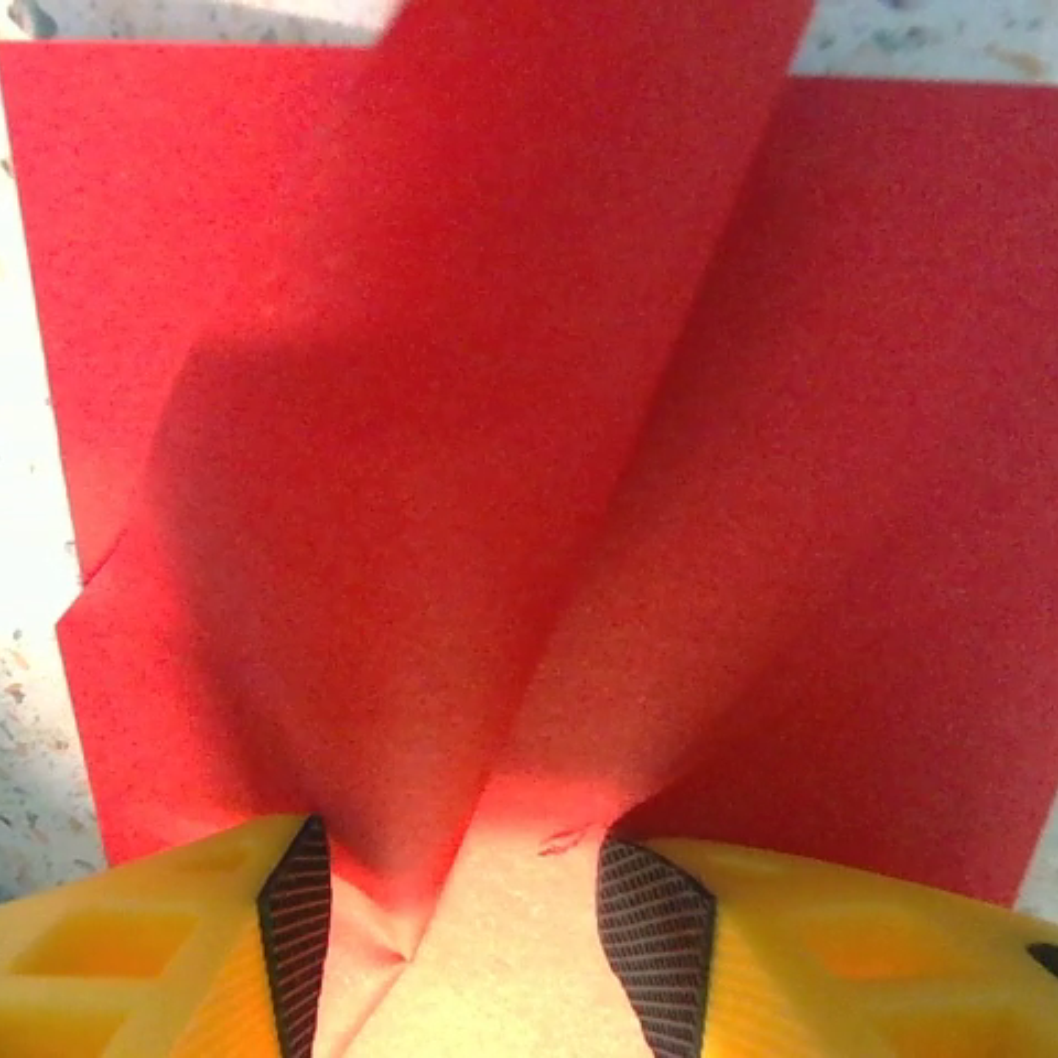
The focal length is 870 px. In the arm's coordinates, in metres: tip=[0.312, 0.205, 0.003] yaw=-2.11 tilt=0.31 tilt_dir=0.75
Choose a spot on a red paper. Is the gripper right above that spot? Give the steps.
Red paper: pixel (459, 583)
Going straight down, the gripper lands at: (490, 852)
Offset right in the picture: about -0.002 m
Offset up in the picture: about 0.033 m
Picture right, in the arm's axes = (cos(yaw), sin(yaw)) = (cos(-2.11), sin(-2.11)) = (-0.513, -0.858)
Picture up, in the arm's axes = (-sin(yaw), cos(yaw)) = (0.858, -0.513)
Move = offset right * picture right + offset up * picture up = -0.002 * (-0.513, -0.858) + 0.033 * (0.858, -0.513) = (0.029, -0.015) m
Goal = tip + move = (0.312, 0.205) + (0.029, -0.015) = (0.341, 0.190) m
Length of the move = sqrt(0.029^2 + (-0.015)^2) = 0.033 m
Lined up (within 0.02 m)? 0.033 >= 0.02, so no
